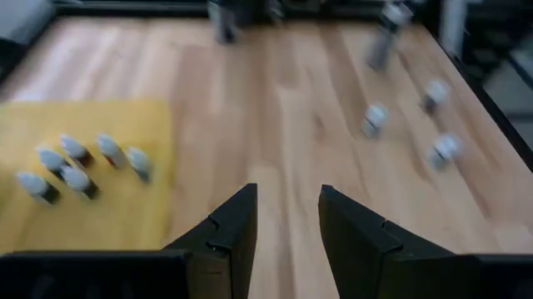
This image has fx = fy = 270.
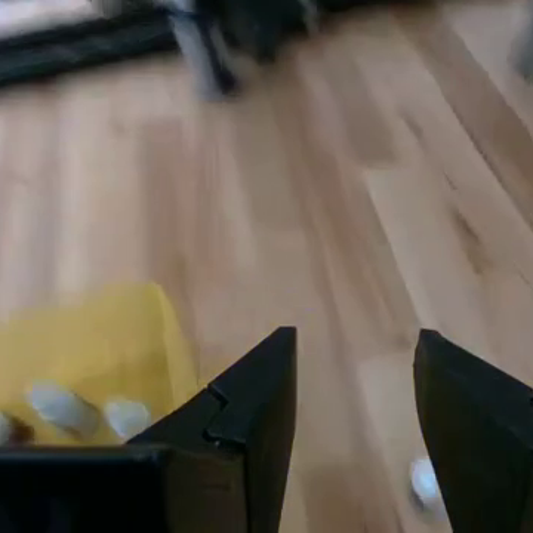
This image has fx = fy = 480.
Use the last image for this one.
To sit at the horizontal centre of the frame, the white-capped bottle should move right.
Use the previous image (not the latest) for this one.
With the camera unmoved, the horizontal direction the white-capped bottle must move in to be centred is right.
